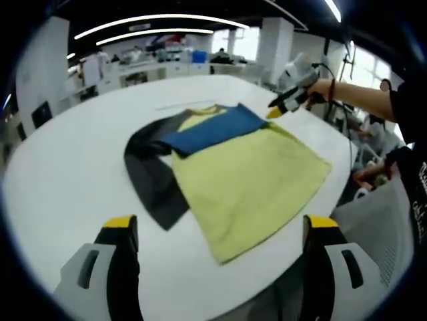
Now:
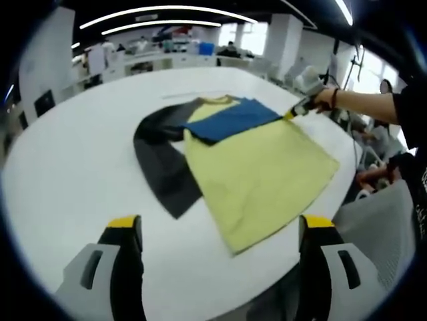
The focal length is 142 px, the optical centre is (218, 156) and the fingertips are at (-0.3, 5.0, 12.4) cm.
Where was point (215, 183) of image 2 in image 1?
[203, 195]
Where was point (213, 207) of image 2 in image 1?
[200, 219]
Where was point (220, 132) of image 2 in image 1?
[206, 142]
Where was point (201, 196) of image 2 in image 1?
[188, 209]
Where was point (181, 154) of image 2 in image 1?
[168, 167]
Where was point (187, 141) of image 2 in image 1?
[174, 154]
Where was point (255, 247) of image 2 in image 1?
[243, 255]
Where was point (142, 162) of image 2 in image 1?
[132, 177]
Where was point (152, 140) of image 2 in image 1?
[141, 155]
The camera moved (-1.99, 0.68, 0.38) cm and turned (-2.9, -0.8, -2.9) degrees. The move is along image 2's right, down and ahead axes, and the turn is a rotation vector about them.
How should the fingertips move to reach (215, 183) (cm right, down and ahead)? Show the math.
Same point in image 1: (203, 195)
Lens distortion: small
With the camera's turn undone = (203, 195) rotated by (2.9, 0.8, 2.9) degrees = (203, 187)
Disparity in x = 203 - 215 = -12 px
Pixels from centre = 203 - 218 = -15 px
Depth = (focal length * move right - pixels from centre * move ahead) / disparity = (142 * (-1.99) - (-15) * 0.38) / (-12) = (-282.58 - (-5.7)) / (-12) = -276.88 / (-12) = 23.1 cm
Right of the camera = (x - centre x) * depth / focal length = (215 - 218) * 23.1 / 142 = -0.5 cm
Down from the camera = (y - centre y) * depth / focal length = (183 - 156) * 23.1 / 142 = 4.4 cm
Offset = (right, down, depth) - fingertips = (-0.5, 4.4, 23.1) - (-0.3, 5.0, 12.4) = (-0.2, -0.6, 10.7) cm
Between the fingers? no
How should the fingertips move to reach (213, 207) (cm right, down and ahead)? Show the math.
Same point in image 1: (200, 219)
Lens distortion: small
With the camera's turn undone = (200, 219) rotated by (2.9, 0.8, 2.9) degrees = (199, 210)
Disparity in x = 199 - 213 = -14 px
Pixels from centre = 199 - 218 = -19 px
Depth = (focal length * move right - pixels from centre * move ahead) / disparity = (142 * (-1.99) - (-19) * 0.38) / (-14) = (-282.58 - (-7.22)) / (-14) = -275.36 / (-14) = 19.7 cm
Right of the camera ≈ -0.8 cm
Down from the camera ≈ 7.4 cm
Offset = (right, down, depth) - fingertips = (-0.8, 7.4, 19.7) - (-0.3, 5.0, 12.4) = (-0.5, 2.4, 7.3) cm
Between the fingers? no
